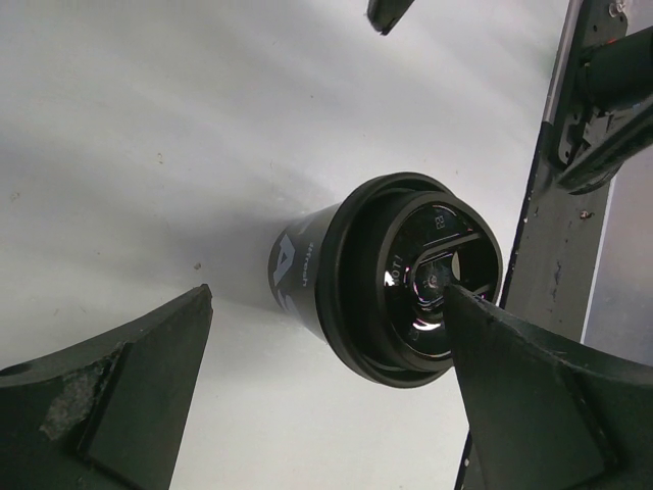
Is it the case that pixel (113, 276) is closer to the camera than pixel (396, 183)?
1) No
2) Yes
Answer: 1)
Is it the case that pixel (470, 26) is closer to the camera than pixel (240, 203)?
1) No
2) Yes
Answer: 1)
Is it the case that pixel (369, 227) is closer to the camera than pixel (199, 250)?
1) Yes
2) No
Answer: 1)
